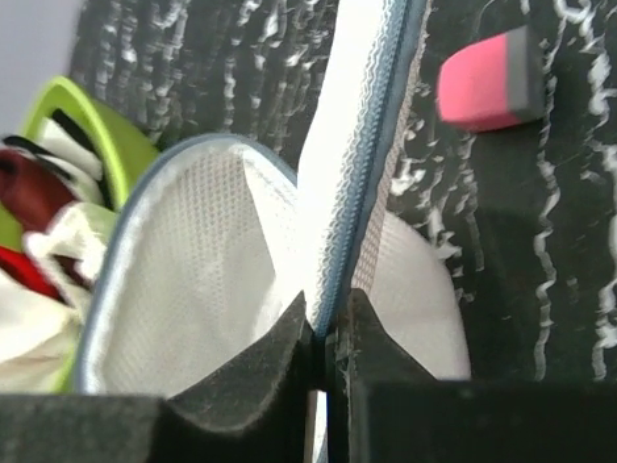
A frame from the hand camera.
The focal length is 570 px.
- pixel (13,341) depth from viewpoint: 46.7 centimetres
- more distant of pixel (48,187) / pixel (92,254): Pixel (48,187)
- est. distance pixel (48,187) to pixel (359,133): 47.4 centimetres
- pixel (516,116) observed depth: 27.0 centimetres
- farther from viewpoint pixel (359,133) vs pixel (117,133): Pixel (117,133)
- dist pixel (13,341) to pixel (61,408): 48.9 centimetres
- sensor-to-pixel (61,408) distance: 3.4 centimetres
